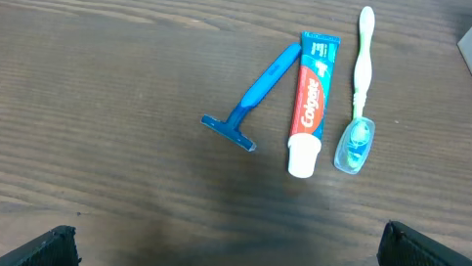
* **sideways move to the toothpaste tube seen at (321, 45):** 8.6 cm right.
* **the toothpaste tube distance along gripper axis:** 20.7 cm.
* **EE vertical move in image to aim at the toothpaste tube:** Up.
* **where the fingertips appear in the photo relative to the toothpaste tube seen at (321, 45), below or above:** Below.
